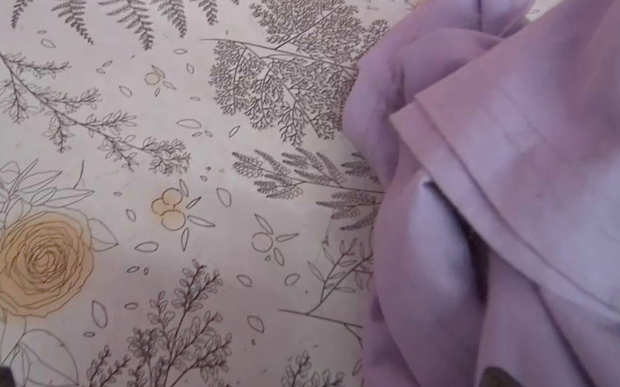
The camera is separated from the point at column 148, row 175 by 191 millimeters.
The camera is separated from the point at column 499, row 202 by 133 millimeters.
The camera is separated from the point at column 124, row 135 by 198 millimeters.
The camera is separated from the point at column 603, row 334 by 124 millimeters.
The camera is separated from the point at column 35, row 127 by 193 millimeters.
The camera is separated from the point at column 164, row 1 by 238 millimeters.
